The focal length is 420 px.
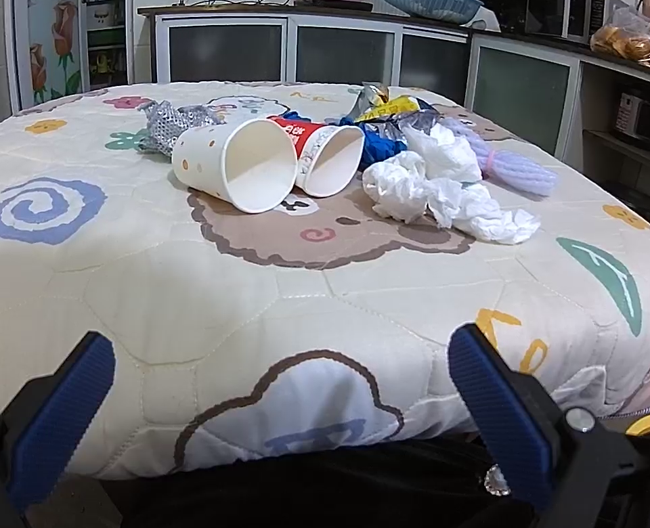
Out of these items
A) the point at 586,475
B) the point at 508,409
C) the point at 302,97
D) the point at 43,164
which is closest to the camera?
the point at 586,475

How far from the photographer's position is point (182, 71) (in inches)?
53.52

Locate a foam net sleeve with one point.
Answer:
(518, 170)

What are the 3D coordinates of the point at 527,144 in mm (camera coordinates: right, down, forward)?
(324, -178, 585)

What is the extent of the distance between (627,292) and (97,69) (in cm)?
335.5

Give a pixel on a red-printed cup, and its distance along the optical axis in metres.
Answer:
(326,160), 0.343 metres

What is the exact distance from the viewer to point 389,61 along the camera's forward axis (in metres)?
1.582

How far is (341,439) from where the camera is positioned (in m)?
0.180

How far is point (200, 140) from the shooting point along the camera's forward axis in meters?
0.290

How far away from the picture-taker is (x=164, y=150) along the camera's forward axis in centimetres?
37.5

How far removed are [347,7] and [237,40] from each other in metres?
0.523

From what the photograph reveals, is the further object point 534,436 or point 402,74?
point 402,74

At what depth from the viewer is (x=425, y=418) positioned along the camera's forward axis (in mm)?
191

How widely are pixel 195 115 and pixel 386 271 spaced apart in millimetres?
249

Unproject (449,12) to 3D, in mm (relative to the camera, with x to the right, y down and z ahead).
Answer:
(581, -1074, 1525)

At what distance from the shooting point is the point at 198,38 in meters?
1.308

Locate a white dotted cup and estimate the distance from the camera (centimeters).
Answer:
[234,173], 29.3 centimeters

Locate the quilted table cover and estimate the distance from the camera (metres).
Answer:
(65, 271), 0.212 metres

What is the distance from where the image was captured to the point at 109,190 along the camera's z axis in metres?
0.312

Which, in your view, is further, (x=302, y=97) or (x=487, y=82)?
(x=487, y=82)

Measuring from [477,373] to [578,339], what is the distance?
0.560 feet
